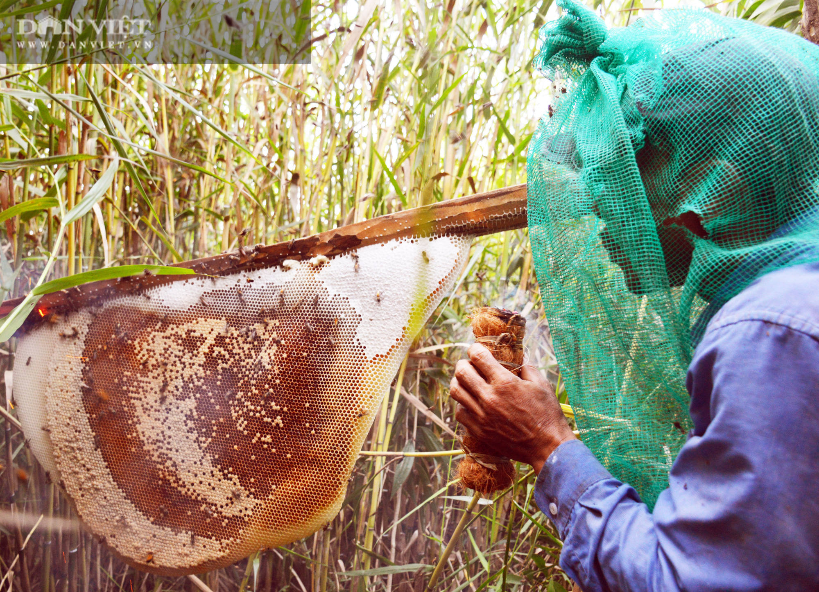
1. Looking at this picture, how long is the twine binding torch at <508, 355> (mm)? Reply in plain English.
The real-world length of the twine binding torch at <508, 355> comes to approximately 175 millimetres.
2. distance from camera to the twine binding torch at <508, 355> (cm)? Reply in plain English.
Measured from the camera, the twine binding torch at <508, 355> is 53 centimetres away.
